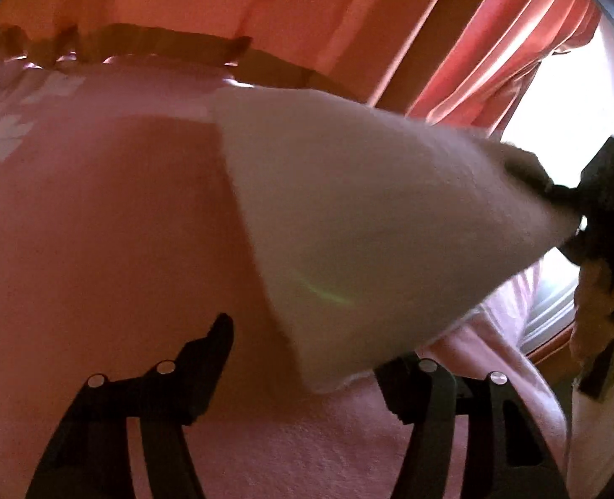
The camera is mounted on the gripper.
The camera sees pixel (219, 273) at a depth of one hundred fifty-five millimetres.
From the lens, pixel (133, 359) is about ninety-nine millimetres away.
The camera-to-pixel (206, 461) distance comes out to eighty-five millimetres.
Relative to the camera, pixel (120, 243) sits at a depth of one hundred twenty-nine millimetres.
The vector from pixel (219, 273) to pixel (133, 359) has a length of seventy-six millimetres.
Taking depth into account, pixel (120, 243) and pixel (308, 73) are four hundred sixty-three millimetres apart.
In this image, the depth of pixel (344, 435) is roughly one hundred twenty-five millimetres.
